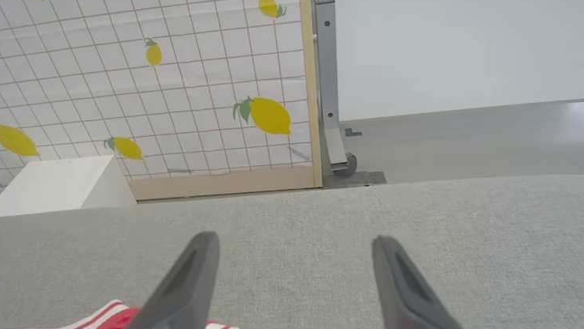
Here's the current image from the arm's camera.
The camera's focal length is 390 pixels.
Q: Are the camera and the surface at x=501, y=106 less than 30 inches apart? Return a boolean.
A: False
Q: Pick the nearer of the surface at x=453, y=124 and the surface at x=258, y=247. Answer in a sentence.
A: The surface at x=258, y=247 is closest.
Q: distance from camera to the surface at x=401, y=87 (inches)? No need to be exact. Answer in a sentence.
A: That's 39 inches.
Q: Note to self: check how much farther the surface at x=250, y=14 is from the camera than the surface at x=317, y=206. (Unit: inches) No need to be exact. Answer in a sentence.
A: It's 15 inches deeper.
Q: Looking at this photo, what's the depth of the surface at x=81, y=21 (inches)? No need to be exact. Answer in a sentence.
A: I'd estimate 29 inches.
